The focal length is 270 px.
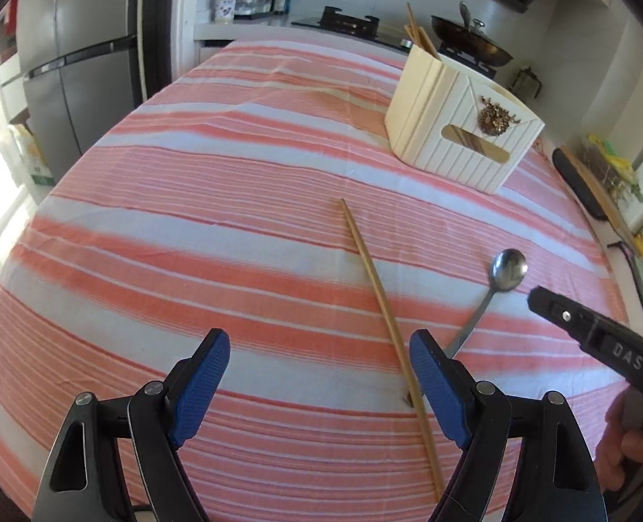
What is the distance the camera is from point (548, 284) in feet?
0.748

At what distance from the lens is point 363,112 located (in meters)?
0.329

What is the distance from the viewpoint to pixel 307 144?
0.254 metres

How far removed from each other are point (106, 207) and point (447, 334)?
0.279 metres

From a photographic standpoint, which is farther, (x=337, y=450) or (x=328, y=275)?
(x=328, y=275)

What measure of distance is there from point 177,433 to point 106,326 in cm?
11.1

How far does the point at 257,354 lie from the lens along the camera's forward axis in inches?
5.41

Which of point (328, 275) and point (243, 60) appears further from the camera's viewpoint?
point (243, 60)

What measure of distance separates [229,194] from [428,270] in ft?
0.539

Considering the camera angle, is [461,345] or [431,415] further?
[461,345]

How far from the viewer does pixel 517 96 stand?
0.806 m

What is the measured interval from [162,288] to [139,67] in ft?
2.558

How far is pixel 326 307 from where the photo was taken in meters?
0.162

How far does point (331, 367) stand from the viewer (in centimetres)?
14.2

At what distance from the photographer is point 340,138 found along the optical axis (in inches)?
10.77

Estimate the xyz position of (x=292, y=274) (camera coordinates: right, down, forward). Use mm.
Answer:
(-18, 8, 171)

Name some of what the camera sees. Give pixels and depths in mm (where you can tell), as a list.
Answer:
- white utensil holder (460, 132): 231 mm
- metal spoon (507, 270): 201 mm
- wooden chopstick (384, 306): 169 mm
- fridge (74, 75)

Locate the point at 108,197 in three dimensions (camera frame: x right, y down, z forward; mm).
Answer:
(-179, -54, 172)
